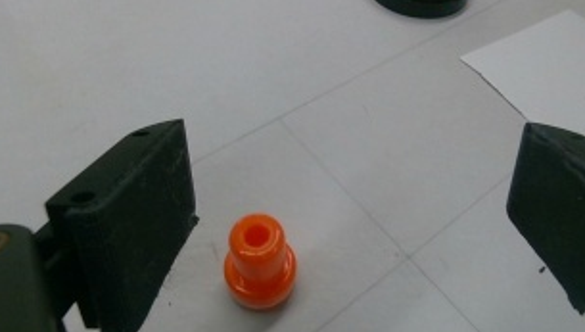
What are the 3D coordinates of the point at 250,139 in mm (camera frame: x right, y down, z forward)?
(-19, -12, 199)

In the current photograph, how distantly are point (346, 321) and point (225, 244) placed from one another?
0.183 feet

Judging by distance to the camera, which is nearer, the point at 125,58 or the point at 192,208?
the point at 192,208

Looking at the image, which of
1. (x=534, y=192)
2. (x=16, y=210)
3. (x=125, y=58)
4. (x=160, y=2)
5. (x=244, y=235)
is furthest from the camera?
(x=160, y=2)

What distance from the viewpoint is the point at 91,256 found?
71 mm

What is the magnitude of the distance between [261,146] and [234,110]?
2.7 centimetres

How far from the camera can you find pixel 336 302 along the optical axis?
153 millimetres

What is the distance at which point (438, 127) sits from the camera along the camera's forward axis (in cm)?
20.5

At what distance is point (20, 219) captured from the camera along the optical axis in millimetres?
172

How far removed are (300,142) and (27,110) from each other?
0.130 metres

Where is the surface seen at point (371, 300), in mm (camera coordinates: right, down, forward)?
(30, 51, 154)

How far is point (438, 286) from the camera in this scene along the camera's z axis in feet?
0.514

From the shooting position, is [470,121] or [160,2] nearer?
[470,121]

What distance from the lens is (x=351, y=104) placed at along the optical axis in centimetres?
21.3

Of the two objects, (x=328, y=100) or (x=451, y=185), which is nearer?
(x=451, y=185)

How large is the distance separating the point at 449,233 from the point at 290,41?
13.9 cm

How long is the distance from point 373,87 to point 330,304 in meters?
0.119

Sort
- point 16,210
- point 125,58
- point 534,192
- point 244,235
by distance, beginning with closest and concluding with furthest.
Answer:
point 534,192, point 244,235, point 16,210, point 125,58

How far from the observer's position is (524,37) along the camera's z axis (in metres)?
0.249

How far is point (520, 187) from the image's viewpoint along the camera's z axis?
93 millimetres

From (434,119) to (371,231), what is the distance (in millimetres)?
74

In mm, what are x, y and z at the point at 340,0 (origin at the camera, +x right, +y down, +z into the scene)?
(31, -104, 266)

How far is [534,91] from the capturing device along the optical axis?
22.1 cm
